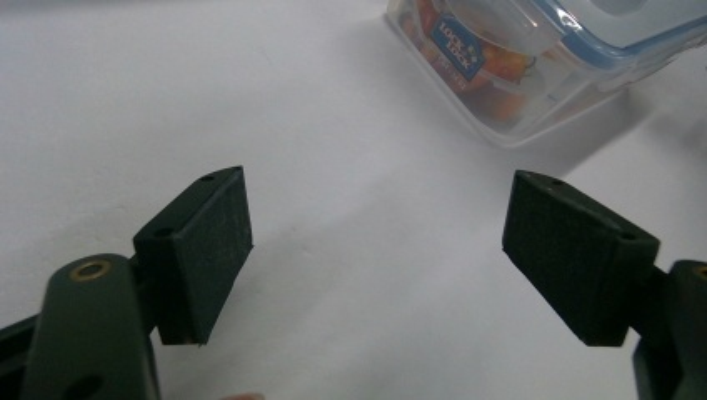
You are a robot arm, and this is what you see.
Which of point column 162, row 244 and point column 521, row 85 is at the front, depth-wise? point column 162, row 244
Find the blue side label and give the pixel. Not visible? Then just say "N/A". column 454, row 50
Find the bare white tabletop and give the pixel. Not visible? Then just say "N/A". column 107, row 109
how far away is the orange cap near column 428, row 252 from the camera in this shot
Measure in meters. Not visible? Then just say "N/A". N/A
